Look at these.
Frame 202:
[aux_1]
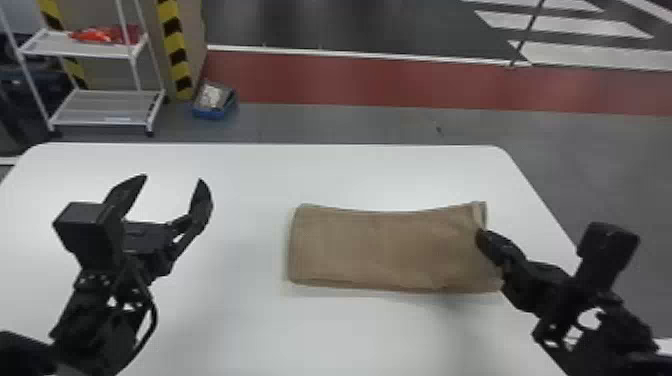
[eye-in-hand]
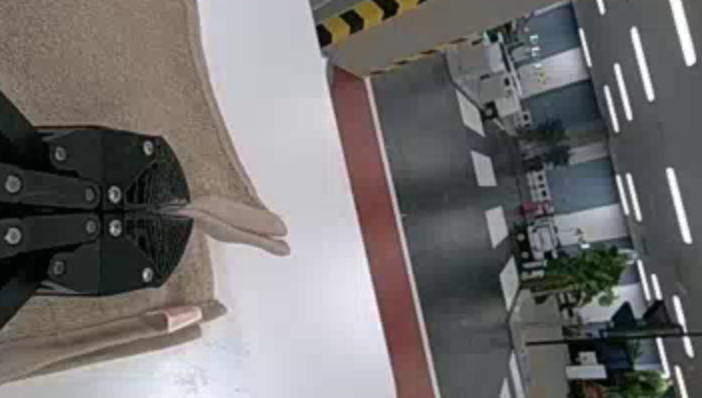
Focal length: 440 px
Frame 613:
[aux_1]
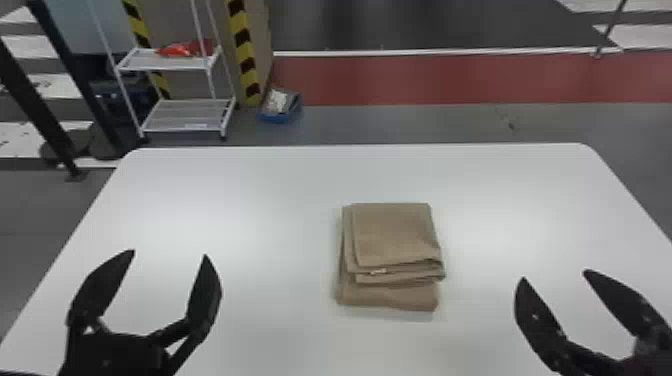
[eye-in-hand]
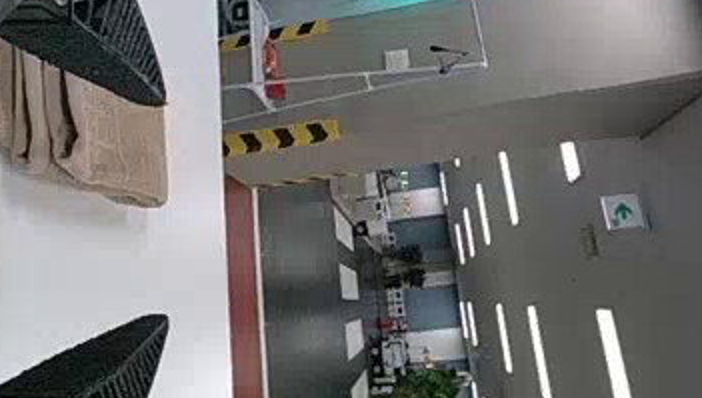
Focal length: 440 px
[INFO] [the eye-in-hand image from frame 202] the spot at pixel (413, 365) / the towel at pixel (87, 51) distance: 2.95 m
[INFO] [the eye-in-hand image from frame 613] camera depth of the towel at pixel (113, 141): 0.38 m
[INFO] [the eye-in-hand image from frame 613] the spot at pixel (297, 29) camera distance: 2.53 m
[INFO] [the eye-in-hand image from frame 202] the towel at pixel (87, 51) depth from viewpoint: 0.27 m
